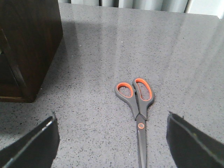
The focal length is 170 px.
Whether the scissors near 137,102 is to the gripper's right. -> yes
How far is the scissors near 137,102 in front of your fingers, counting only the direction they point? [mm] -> 199 millimeters
